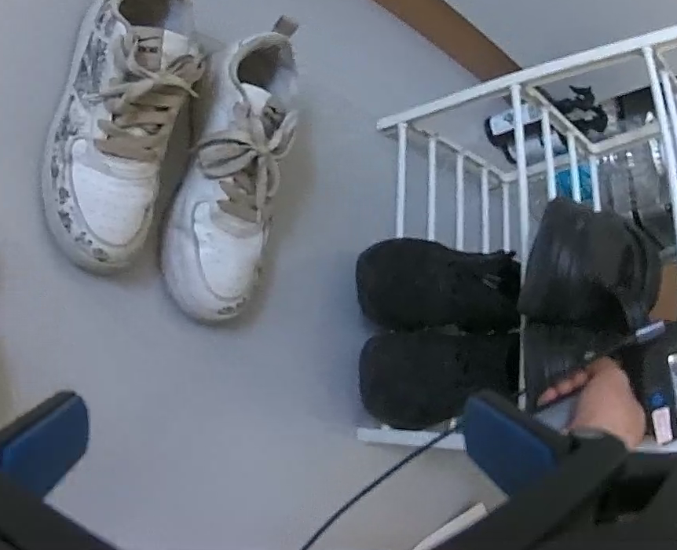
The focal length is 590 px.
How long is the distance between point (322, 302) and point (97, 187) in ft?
1.006

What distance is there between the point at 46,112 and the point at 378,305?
39.5 centimetres

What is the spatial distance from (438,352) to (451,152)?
0.377m

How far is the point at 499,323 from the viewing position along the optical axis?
2.164 ft

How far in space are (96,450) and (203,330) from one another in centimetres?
16.0

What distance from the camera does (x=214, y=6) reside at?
2.087 ft

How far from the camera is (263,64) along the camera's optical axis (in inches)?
22.51

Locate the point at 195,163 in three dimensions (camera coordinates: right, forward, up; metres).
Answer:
(-0.130, 0.523, 0.102)

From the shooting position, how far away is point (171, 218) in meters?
0.533

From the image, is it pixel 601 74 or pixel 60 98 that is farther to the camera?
pixel 601 74

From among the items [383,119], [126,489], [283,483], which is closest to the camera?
[126,489]

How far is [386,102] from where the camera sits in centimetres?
81.5

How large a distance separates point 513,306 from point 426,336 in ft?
0.376

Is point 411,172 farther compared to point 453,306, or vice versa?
point 411,172

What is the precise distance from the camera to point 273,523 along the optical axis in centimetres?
59.2

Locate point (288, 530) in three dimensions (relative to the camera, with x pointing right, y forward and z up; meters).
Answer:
(-0.050, 0.603, -0.281)

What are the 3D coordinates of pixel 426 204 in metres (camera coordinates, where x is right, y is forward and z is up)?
(0.126, 0.830, 0.099)

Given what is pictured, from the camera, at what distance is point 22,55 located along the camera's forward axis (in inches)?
18.74

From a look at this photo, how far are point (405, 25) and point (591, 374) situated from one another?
2.173 feet

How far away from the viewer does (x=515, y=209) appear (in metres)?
0.972

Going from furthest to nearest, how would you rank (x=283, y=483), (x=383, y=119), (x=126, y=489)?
(x=383, y=119)
(x=283, y=483)
(x=126, y=489)

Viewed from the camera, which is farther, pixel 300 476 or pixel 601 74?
pixel 601 74

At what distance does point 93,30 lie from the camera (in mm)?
462
